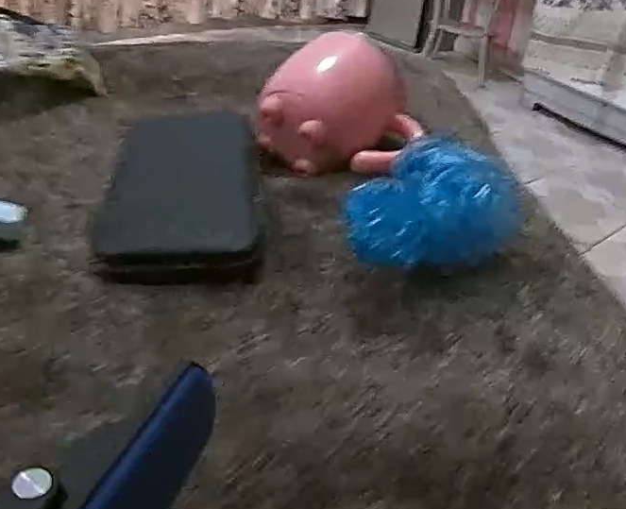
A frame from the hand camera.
> Compute the depth of point (609,210) in camera coordinates. Answer in a sentence.
The distance between the lens and point (609,210) is 148.1 cm.
> please estimate depth for point (279,464)
Answer in a sentence.
Relative to the camera, point (279,464) sits at a depth of 17.6 cm.
> please estimate depth for point (45,353)
Answer in a sentence.
The z-distance from the camera to point (45,353) is 20.8 cm.
> What depth would a depth sensor at the camera report for point (561,275)? Answer in a sentence.
In camera coordinates, point (561,275) has a depth of 27.2 cm.
